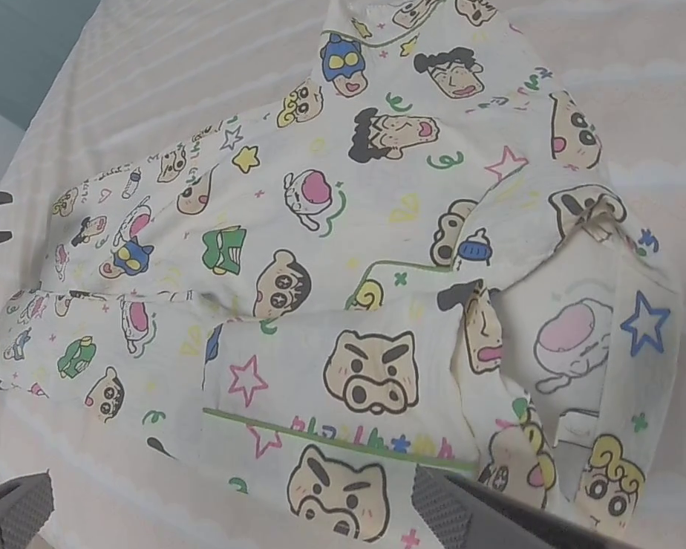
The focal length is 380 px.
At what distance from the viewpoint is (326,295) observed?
0.244 m

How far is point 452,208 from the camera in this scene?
0.757ft

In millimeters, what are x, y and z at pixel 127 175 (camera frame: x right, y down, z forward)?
(-245, -120, 393)

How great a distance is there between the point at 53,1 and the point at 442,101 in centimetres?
181.6

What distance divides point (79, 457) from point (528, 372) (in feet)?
1.121

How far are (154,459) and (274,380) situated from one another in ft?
0.407

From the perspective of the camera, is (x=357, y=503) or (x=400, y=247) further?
(x=400, y=247)

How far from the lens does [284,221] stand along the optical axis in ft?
0.887

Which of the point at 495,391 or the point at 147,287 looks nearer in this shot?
the point at 495,391

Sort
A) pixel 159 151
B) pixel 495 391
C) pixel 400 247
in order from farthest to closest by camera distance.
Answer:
pixel 159 151, pixel 400 247, pixel 495 391

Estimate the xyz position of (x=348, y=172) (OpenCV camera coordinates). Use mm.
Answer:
(5, -69, 266)

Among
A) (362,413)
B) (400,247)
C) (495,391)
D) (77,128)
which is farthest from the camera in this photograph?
(77,128)

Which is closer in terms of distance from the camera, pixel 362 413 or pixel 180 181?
pixel 362 413

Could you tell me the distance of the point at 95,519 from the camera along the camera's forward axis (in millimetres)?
231

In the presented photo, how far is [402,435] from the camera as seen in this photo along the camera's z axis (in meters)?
0.161

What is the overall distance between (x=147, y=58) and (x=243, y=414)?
24.01 inches

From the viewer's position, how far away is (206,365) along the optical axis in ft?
0.728

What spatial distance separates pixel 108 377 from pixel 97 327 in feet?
0.185

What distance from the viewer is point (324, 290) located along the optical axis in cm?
24.6

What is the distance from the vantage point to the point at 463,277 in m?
0.206

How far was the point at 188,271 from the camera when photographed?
295mm

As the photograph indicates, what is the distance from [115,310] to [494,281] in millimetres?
289

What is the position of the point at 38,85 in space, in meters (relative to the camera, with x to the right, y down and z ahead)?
(-1.527, -1.053, 1.481)
